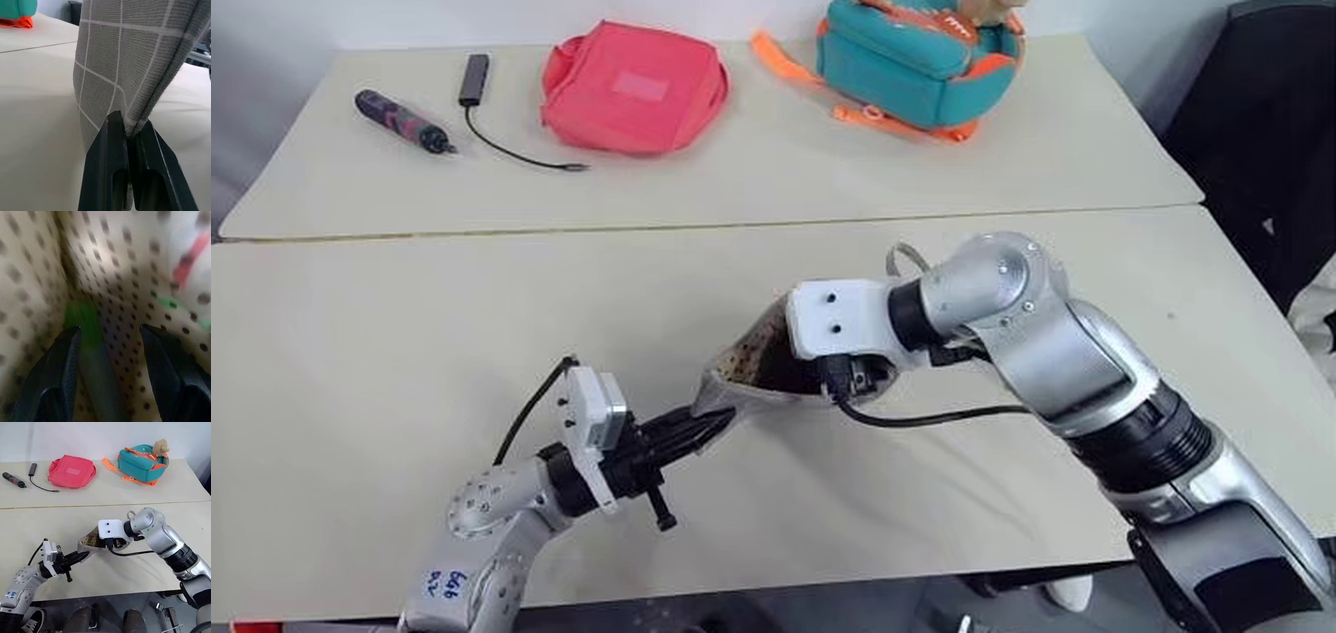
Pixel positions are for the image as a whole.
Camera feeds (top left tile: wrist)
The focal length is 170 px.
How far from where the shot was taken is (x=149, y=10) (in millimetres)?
69

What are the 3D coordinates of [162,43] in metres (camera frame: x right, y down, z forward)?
(0.020, -0.022, 0.061)

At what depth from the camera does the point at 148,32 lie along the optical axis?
0.07m

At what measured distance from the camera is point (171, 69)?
6.0cm

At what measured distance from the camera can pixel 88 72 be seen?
5.28 inches

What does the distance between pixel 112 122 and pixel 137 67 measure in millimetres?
25

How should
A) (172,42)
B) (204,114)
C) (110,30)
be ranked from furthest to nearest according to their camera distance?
1. (204,114)
2. (110,30)
3. (172,42)

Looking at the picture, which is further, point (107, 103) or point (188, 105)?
point (188, 105)

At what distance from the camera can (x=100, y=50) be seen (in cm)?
11.8

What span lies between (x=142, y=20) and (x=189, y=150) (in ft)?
0.53

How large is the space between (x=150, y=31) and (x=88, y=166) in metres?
0.06

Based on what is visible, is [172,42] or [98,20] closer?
[172,42]

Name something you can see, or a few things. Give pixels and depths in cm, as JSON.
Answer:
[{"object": "grey plaid pouch", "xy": [121, 66], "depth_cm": 9.6}]

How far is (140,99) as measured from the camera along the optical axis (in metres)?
0.07

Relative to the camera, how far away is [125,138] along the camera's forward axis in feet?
0.21

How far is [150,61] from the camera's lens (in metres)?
0.06

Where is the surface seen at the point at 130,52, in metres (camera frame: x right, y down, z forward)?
(0.012, -0.025, 0.082)
